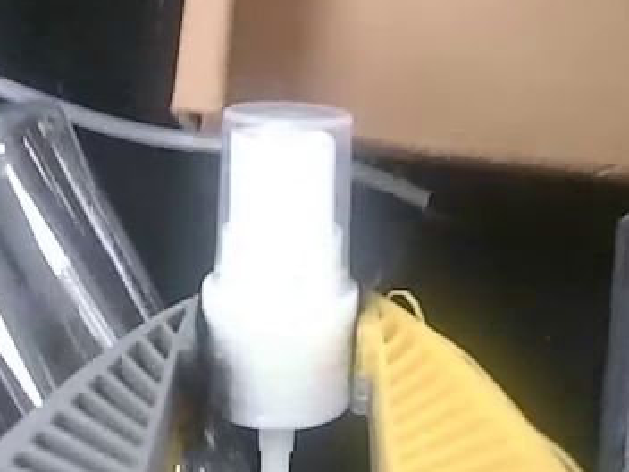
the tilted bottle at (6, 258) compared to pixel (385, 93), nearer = the tilted bottle at (6, 258)
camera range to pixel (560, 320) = 0.20 m
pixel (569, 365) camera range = 0.20 m
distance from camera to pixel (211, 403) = 0.13 m
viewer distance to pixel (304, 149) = 0.11 m
